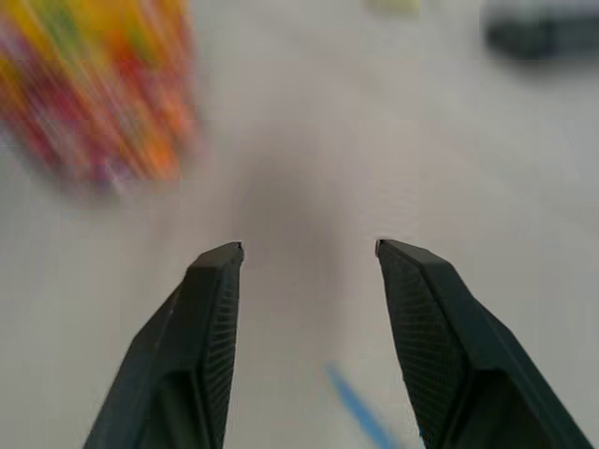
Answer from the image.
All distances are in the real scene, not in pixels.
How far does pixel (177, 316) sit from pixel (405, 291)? Approx. 4.9 cm
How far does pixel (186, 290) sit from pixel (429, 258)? Approx. 5.0 cm
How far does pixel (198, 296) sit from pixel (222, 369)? Approx. 1.5 cm
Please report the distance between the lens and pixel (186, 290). Approx. 7.1 cm
